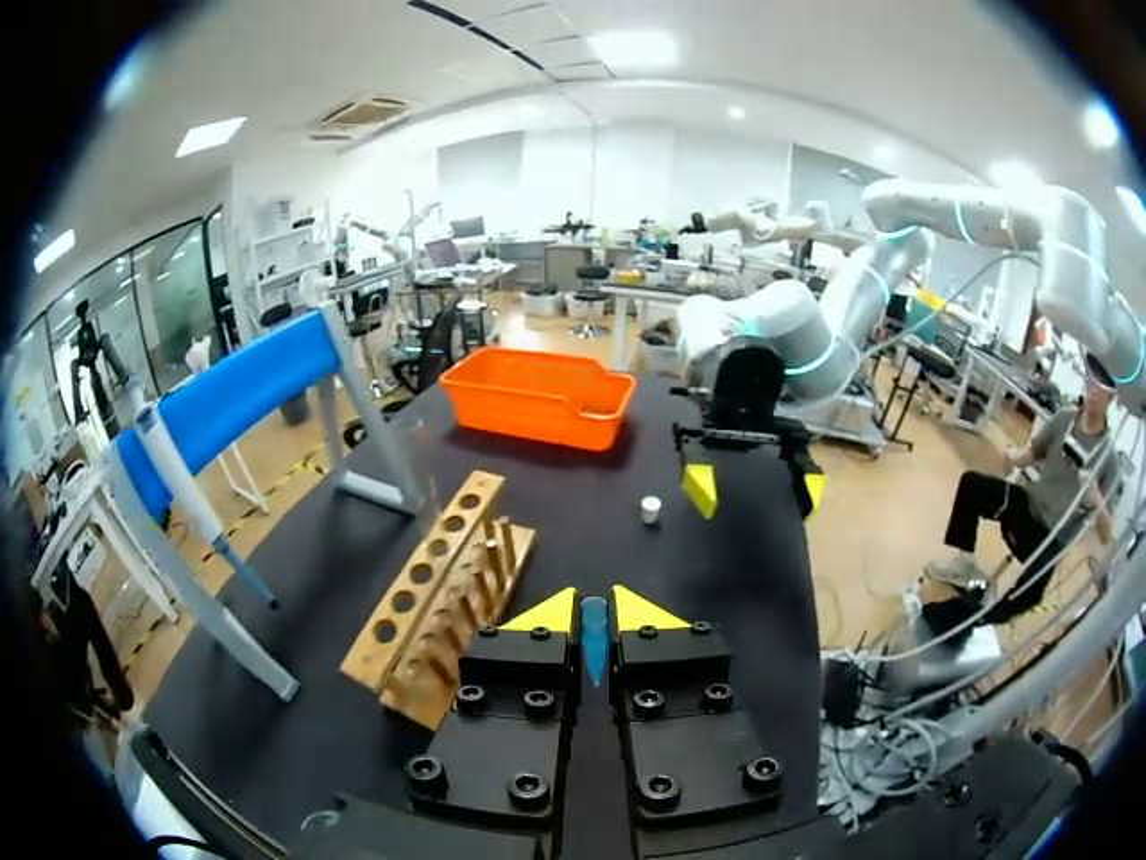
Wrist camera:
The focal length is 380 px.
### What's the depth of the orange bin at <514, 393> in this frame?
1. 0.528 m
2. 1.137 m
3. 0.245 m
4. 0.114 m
1

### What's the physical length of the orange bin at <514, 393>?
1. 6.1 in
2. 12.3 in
2

